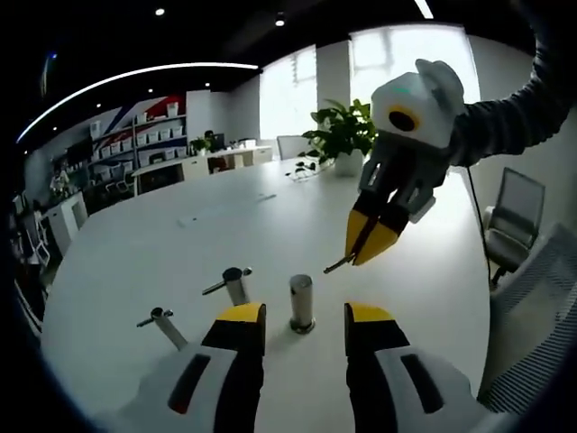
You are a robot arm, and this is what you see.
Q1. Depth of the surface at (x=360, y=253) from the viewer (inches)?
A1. 6.6 in

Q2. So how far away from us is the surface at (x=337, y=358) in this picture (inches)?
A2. 5.6 in

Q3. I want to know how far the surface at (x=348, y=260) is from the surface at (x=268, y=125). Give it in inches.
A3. 175.8 in

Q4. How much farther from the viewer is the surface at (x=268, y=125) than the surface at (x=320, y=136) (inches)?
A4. 127.1 in

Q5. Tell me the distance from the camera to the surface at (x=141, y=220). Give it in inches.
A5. 16.6 in

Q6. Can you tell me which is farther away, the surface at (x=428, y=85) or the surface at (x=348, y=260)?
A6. the surface at (x=348, y=260)

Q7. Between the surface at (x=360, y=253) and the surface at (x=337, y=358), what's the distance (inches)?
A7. 4.1 in

